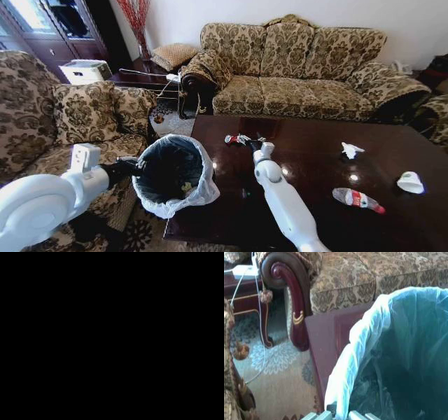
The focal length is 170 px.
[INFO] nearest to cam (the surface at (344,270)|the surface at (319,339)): The surface at (319,339)
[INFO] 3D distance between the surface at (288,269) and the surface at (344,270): 0.44 m
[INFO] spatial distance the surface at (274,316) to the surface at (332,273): 0.71 m
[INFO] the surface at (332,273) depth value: 1.30 m
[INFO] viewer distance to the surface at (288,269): 1.13 m
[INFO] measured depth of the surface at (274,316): 1.65 m
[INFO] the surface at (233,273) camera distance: 1.20 m
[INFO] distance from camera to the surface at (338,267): 1.38 m
